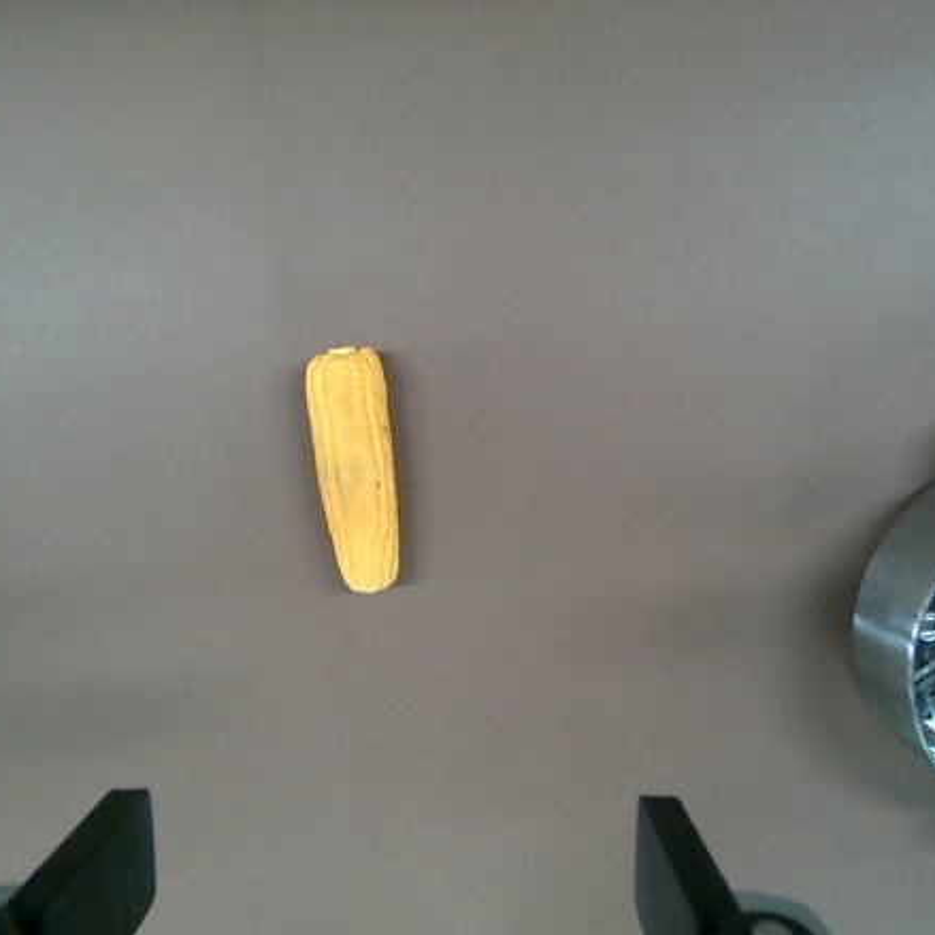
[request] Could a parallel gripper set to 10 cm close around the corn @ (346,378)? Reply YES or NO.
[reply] YES.
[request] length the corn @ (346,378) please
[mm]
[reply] 157 mm, roughly.
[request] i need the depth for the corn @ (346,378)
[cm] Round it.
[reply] Approximately 50 cm.
